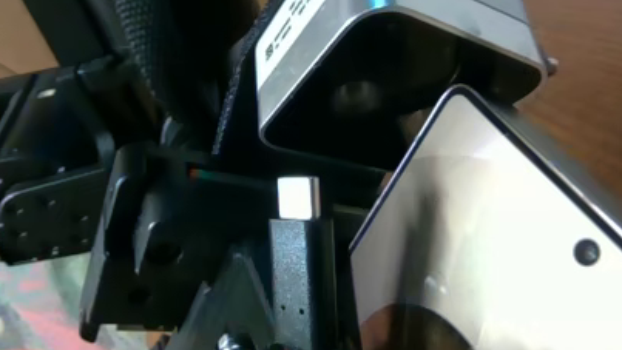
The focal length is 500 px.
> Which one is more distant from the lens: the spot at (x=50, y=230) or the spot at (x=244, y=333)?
spot at (x=50, y=230)
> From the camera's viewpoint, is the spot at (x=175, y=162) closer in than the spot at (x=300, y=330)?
no
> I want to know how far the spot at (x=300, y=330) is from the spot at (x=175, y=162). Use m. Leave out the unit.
0.056
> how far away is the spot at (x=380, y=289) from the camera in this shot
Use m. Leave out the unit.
0.099
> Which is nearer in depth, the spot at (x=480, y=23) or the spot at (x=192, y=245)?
spot at (x=480, y=23)
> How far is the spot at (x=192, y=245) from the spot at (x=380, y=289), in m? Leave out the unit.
0.045
